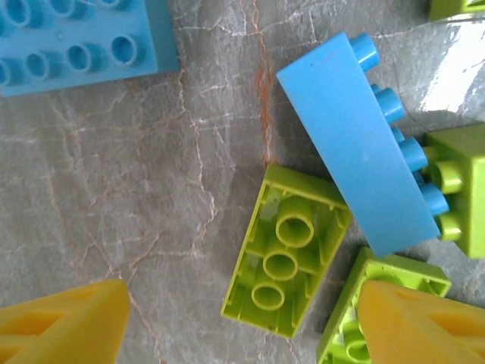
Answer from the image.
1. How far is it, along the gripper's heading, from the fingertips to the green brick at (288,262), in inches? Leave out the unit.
0.9
